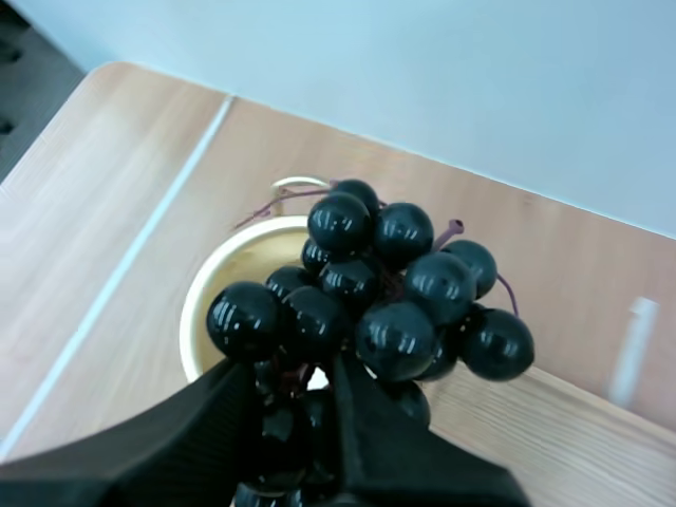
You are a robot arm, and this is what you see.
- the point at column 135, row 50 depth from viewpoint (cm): 44.3
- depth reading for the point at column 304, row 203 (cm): 41.0
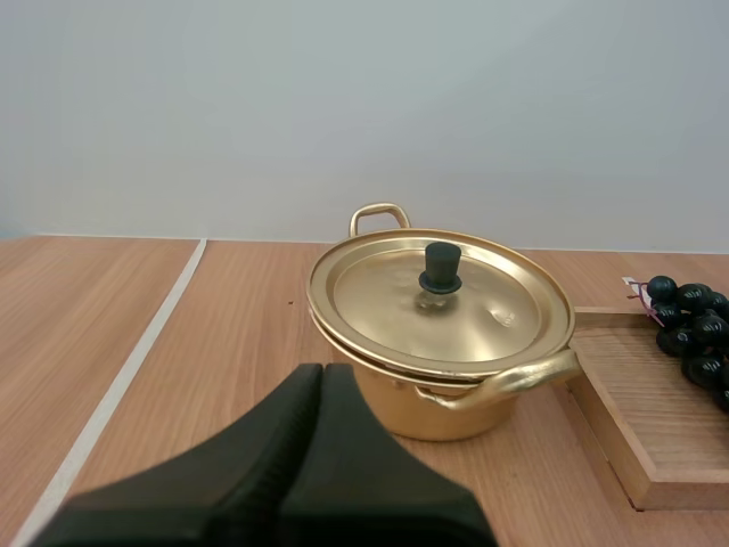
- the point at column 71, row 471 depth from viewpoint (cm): 24.5
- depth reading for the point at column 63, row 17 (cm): 37.4
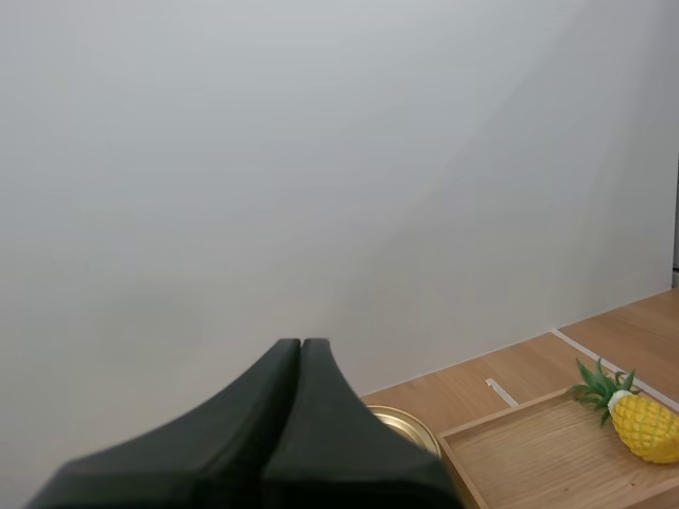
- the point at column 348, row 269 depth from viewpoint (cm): 58.3
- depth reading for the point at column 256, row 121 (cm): 49.4
